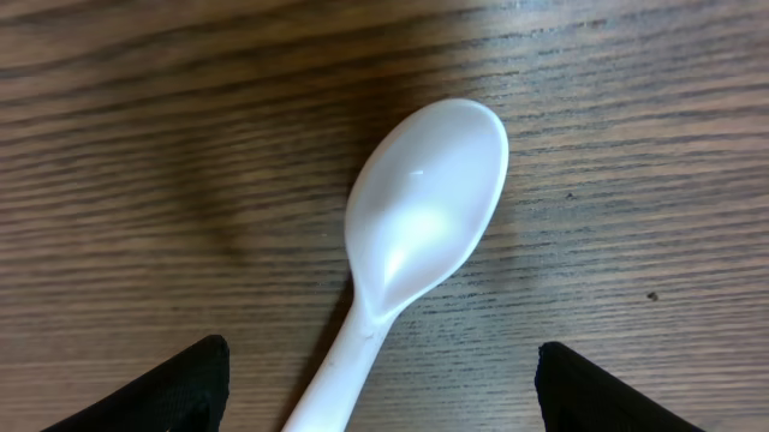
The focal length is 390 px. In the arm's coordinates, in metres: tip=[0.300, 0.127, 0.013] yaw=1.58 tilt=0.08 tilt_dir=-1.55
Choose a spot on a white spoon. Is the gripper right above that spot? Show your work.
White spoon: at (430, 179)
Where the gripper would land: (385, 325)
Error right in the picture ≈ 0.009 m
Error up in the picture ≈ 0.042 m
Picture right, in the arm's axes = (cos(yaw), sin(yaw)) = (cos(1.58), sin(1.58)) = (-0.009, 1.000)
Picture up, in the arm's axes = (-sin(yaw), cos(yaw)) = (-1.000, -0.009)
Move = error right × picture right + error up × picture up = 0.009 × (-0.009, 1.000) + 0.042 × (-1.000, -0.009) = (-0.042, 0.009) m
Goal = tip + move = (0.300, 0.127) + (-0.042, 0.009) = (0.258, 0.136) m
Distance to move = √((-0.042)² + 0.009²) = 0.043 m
Lined up (within 0.02 m)? 0.043 ≥ 0.02, so no
